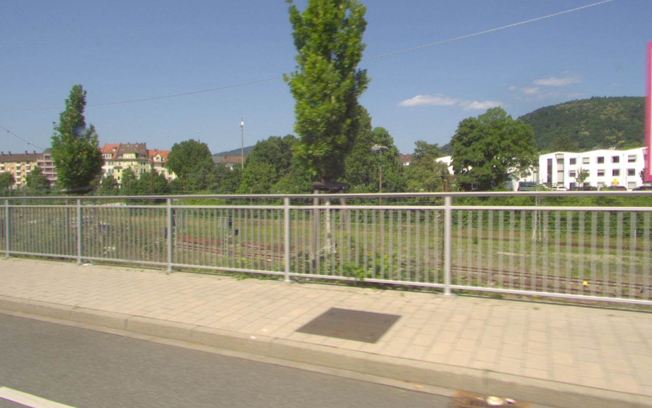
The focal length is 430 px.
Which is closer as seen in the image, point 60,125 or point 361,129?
point 361,129

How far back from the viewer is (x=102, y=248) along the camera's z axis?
981 centimetres

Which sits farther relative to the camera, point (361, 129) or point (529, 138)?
point (529, 138)

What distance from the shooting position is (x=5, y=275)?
7.70m

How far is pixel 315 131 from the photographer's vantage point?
722 cm

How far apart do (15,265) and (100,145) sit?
11.7ft

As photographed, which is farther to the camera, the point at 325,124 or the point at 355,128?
the point at 355,128

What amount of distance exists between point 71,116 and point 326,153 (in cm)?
733

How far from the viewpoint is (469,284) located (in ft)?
122

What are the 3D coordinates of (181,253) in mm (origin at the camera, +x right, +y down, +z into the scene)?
(-2810, 920, 8561)

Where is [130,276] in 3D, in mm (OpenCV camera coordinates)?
(-3221, 1147, 7270)

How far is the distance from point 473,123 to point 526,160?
37.6 ft

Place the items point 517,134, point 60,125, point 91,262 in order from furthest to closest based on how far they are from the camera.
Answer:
point 517,134 → point 60,125 → point 91,262

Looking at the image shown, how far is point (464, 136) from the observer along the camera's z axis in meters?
78.3

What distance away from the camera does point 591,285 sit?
3653cm

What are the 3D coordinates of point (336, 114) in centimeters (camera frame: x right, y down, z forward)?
(19, -144, 717)

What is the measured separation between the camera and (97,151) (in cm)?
1102

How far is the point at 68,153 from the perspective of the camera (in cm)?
1056

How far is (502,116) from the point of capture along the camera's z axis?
3046 inches

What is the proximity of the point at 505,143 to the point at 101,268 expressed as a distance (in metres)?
75.5

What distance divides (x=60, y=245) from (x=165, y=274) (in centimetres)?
396

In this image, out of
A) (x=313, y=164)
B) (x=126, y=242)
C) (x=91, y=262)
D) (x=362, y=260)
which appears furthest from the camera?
(x=126, y=242)

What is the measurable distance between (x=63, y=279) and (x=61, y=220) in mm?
4981
